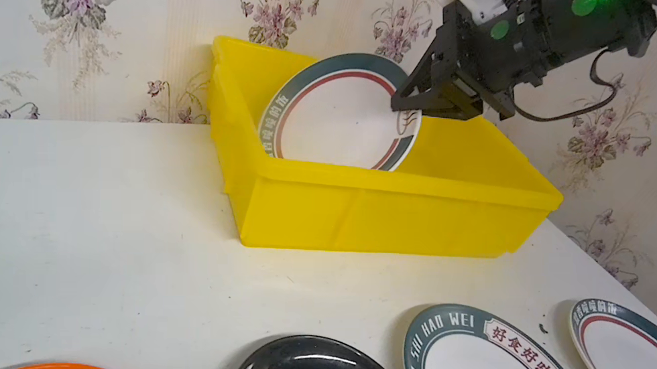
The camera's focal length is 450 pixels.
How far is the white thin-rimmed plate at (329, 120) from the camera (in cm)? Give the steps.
Real size ≈ 15.3 cm
Opposite edges: (272, 100), (420, 117)
Apparent size = sqrt((420 - 272)^2 + (117 - 100)^2) = 149 px
Distance from the camera = focal length * real size / apparent size = 450 * 15.3 / 149 = 46.2 cm
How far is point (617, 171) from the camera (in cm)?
67.6
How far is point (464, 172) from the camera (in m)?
0.614
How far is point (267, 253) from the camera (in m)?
0.433
